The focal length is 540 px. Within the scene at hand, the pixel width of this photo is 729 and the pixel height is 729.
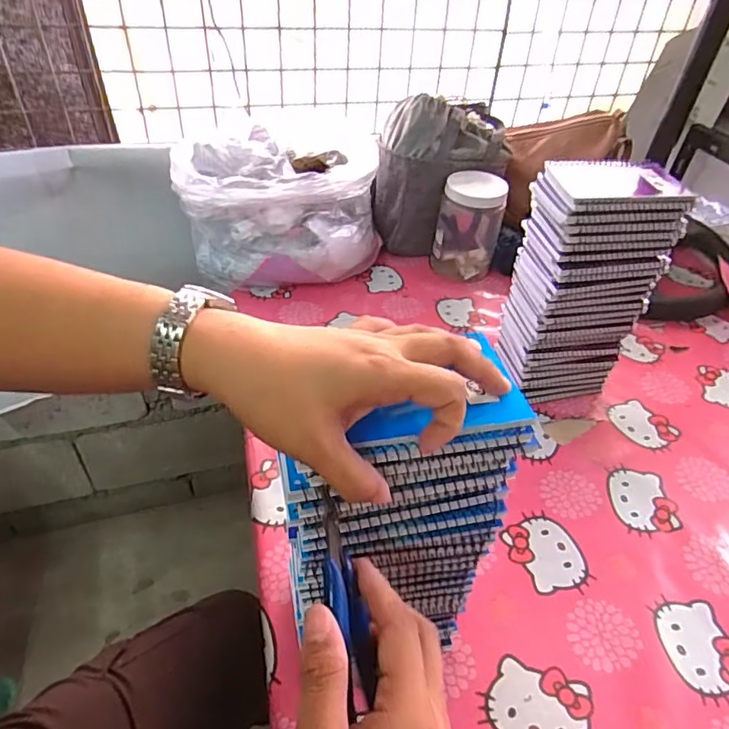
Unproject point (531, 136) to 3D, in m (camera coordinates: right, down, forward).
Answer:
(0.301, -0.410, 0.965)

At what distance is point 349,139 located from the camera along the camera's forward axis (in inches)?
37.01

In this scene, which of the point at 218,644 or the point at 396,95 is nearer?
the point at 218,644

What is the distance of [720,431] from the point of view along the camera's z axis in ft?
2.26

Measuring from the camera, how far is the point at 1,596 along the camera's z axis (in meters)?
1.18

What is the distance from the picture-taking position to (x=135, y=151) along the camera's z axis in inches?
33.67

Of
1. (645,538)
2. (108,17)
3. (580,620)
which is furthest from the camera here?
(108,17)

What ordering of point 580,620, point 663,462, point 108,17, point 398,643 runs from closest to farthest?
point 398,643
point 580,620
point 663,462
point 108,17

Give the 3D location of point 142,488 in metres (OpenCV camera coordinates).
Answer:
(-0.543, 0.303, 1.313)

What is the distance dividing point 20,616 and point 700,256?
61.69 inches

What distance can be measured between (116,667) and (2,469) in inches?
30.84

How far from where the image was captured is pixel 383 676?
0.800ft

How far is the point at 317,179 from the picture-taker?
750 millimetres

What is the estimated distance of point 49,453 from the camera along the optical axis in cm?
114.1

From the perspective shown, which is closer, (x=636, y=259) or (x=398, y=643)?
(x=398, y=643)

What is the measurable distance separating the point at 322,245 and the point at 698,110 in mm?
801

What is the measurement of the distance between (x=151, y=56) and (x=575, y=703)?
95.4 centimetres

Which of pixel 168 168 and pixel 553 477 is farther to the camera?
pixel 168 168

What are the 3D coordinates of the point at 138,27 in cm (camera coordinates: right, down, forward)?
(-32.4, -48.3, 77.0)

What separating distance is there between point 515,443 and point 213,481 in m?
1.20

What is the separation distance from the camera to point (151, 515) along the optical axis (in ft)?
4.36

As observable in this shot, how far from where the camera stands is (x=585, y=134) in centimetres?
93.3

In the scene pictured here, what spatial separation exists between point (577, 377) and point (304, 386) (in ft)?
1.80
